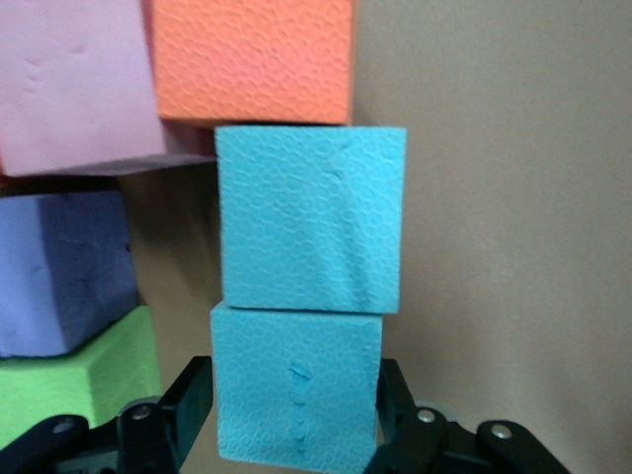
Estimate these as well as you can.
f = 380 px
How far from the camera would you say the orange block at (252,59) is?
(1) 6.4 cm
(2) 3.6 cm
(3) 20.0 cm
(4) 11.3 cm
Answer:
4
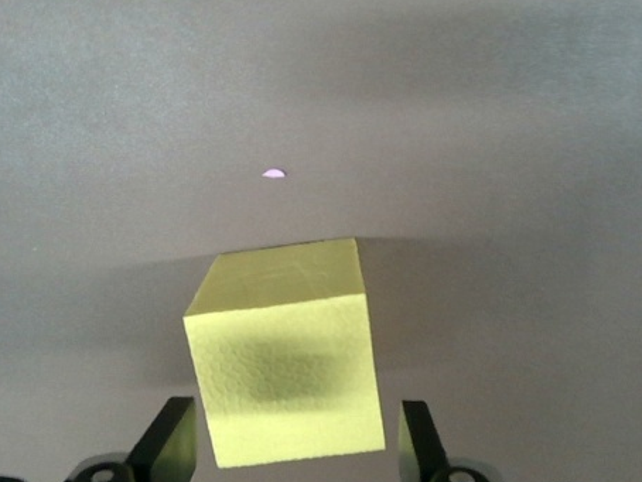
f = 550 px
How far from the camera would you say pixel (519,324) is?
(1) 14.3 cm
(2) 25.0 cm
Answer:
2
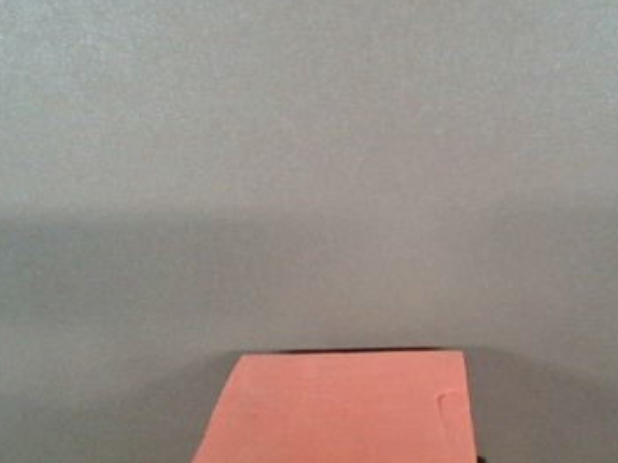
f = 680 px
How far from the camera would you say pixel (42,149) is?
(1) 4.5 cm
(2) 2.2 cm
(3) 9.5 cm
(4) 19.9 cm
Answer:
4
